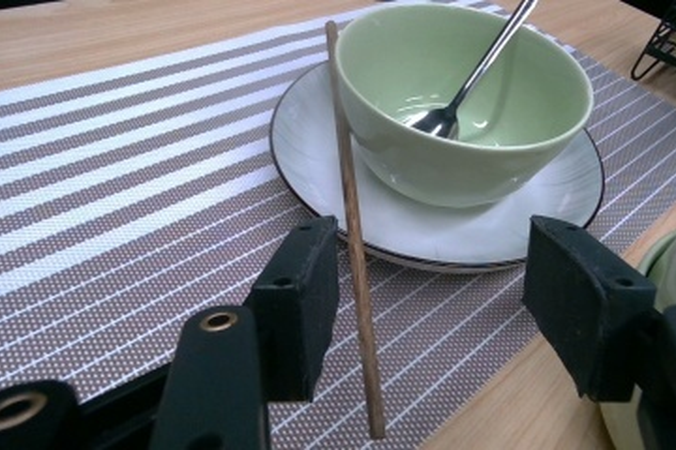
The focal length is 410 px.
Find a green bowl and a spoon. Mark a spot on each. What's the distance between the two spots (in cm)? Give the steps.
Green bowl: at (414, 45), depth ~ 22.8 cm
Spoon: at (434, 120), depth ~ 21.8 cm
Gap in the image plane ~ 4.6 cm
Depth gap = 22.8 - 21.8 = 1.0 cm
Total distance = sqrt(gap in the image plane**2 + depth gap**2) = sqrt(4.6**2 + 1.0**2) = 4.7 cm
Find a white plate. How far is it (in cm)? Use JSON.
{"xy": [432, 239], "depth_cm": 20.6}
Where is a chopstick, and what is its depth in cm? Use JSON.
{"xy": [344, 137], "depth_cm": 19.9}
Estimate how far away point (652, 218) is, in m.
0.25
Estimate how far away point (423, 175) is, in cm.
17.8
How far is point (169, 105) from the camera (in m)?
0.26
